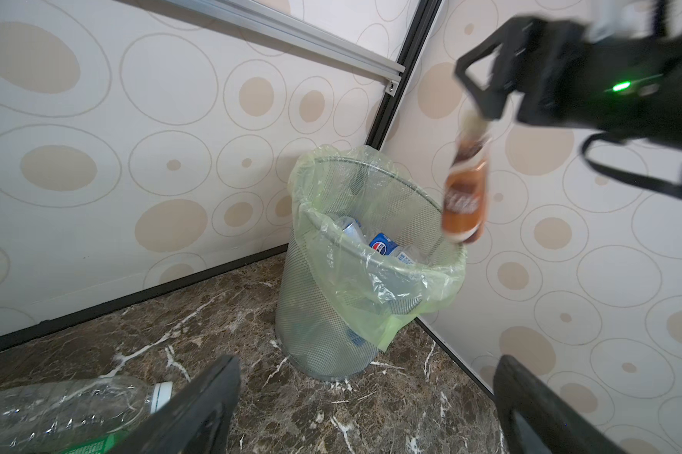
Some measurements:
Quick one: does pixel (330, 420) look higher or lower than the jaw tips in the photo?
Lower
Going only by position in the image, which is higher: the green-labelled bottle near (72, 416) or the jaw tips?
The jaw tips
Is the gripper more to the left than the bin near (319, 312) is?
Nope
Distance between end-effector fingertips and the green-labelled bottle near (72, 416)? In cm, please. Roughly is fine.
40 centimeters
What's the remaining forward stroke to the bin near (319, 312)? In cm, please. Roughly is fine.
23 centimeters
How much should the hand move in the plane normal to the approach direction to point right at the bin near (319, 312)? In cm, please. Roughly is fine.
Left 6 centimeters / down 19 centimeters
